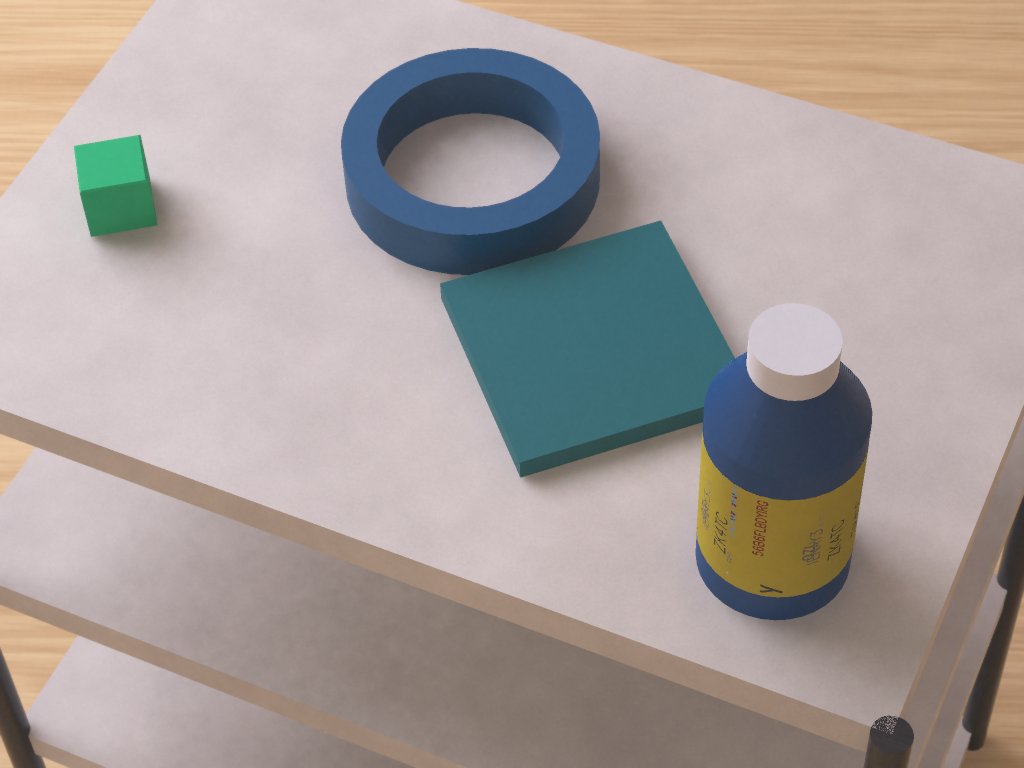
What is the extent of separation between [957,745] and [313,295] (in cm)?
53.1

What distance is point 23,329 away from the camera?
3.011 ft

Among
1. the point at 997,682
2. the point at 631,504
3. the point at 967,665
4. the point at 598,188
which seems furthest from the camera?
the point at 997,682

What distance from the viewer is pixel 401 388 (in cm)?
89.4

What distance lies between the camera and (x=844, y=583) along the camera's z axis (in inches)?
32.78

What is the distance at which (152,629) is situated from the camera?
3.276 feet

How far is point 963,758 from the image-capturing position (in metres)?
1.285

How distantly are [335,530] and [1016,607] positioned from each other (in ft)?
1.516

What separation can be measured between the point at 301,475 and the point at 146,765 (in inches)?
12.12

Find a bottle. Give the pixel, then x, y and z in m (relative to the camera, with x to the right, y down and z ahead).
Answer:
[782, 468], at (0.088, 0.027, 0.756)

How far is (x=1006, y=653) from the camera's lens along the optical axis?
1.217 metres

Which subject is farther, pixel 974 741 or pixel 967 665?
pixel 974 741

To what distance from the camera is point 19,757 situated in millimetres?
1140

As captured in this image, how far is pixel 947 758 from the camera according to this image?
1.271 meters

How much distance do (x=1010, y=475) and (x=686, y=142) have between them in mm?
216

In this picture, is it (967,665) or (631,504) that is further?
(967,665)

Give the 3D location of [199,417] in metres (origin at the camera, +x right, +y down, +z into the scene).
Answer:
(-0.119, 0.013, 0.888)

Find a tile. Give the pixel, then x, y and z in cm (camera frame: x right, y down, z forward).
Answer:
[588,346], at (2.9, -1.4, 89.2)

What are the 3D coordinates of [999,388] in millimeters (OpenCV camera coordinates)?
(185, 2, 885)
